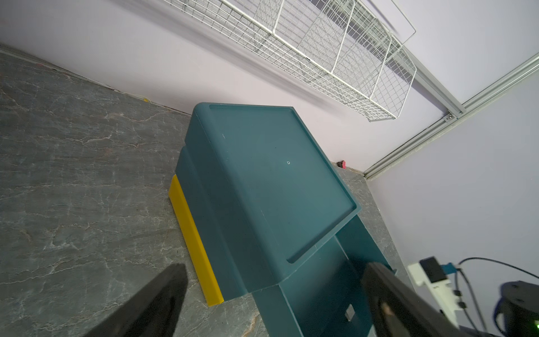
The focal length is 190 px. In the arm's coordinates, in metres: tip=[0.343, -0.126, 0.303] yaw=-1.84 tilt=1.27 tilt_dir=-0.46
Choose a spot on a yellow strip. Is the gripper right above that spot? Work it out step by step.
Yellow strip: pixel (197, 252)
Going straight down, the gripper lands at: (170, 325)
Offset right in the picture ≈ 0.004 m
Offset up in the picture ≈ 0.081 m
Picture right, in the arm's axes = (cos(yaw), sin(yaw)) = (cos(-1.84), sin(-1.84)) = (-0.266, -0.964)
Picture up, in the arm's axes = (-sin(yaw), cos(yaw)) = (0.964, -0.266)
Move = offset right × picture right + offset up × picture up = 0.004 × (-0.266, -0.964) + 0.081 × (0.964, -0.266) = (0.077, -0.025) m
Goal = tip + move = (0.343, -0.126) + (0.077, -0.025) = (0.420, -0.151) m
Distance to move = √(0.077² + (-0.025)²) = 0.081 m
Lined up (within 0.02 m)? 0.081 ≥ 0.02, so no
